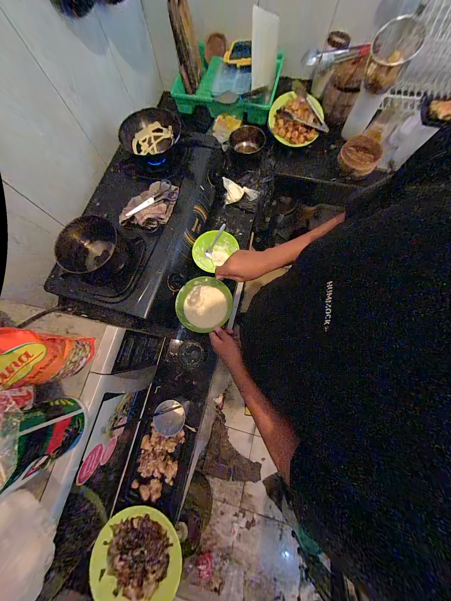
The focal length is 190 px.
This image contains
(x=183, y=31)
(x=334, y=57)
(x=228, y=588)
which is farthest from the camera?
(x=228, y=588)

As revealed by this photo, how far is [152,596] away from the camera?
44.9 centimetres

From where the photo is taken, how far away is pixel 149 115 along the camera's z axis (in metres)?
0.669

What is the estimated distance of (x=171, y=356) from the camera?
60.7 cm

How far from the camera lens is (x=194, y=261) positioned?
635 millimetres

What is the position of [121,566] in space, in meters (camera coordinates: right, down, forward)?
(-0.249, 0.635, 0.458)

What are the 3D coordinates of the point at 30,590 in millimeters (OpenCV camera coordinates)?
(-257, 382, 252)

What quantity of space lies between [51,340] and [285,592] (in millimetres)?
1871

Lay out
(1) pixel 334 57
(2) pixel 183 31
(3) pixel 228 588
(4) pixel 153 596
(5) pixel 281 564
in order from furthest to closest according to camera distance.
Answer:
(5) pixel 281 564 → (3) pixel 228 588 → (2) pixel 183 31 → (1) pixel 334 57 → (4) pixel 153 596

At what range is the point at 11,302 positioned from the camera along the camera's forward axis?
53.5 centimetres

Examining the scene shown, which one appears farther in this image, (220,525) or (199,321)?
(220,525)

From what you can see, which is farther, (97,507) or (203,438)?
(203,438)

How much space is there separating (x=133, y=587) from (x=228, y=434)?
86.3 centimetres

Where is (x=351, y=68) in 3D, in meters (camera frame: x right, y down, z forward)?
(0.460, -0.845, 0.699)

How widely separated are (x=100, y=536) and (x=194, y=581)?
1.000 metres

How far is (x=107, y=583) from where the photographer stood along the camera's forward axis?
45.2 centimetres

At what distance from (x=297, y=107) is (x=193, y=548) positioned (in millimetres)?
2120

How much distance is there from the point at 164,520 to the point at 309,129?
4.434ft

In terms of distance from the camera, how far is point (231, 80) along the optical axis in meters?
0.835

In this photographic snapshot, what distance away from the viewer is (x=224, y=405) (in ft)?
4.210

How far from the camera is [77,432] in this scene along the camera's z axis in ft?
0.992

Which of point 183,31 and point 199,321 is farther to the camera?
point 183,31

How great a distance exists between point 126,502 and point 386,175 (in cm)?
136.5
